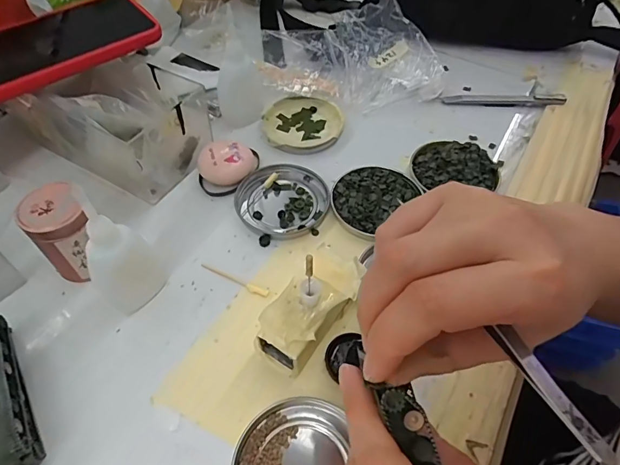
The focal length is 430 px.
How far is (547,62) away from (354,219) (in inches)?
14.10

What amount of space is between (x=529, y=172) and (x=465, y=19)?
0.24 m

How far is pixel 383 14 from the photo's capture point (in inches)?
19.41

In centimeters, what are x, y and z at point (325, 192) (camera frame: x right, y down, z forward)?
(1.4, -3.5, 37.9)

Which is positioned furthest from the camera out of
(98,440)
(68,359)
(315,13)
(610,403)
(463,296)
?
(315,13)

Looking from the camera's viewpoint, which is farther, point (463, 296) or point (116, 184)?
point (116, 184)

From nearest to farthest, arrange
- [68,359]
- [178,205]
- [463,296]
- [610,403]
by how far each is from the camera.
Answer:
[463,296] < [68,359] < [178,205] < [610,403]

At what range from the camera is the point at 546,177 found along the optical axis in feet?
1.30

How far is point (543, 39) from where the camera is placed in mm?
516

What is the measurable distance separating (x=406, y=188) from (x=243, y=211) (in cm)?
14.3

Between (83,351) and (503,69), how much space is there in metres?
0.52

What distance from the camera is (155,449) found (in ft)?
0.84

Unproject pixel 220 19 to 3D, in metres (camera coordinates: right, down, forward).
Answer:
(-0.117, -0.279, 0.561)

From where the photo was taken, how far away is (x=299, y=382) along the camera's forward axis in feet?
0.92

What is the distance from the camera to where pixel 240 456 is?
0.25m

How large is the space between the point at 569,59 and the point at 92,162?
21.72 inches

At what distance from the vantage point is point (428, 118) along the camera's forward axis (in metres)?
0.46

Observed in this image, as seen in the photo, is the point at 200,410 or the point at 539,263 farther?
the point at 200,410

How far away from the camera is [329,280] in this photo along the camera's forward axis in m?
0.29

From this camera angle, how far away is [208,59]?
1.749ft

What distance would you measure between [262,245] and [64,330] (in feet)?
0.51

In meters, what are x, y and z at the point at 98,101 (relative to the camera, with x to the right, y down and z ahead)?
(-0.173, -0.107, 0.350)
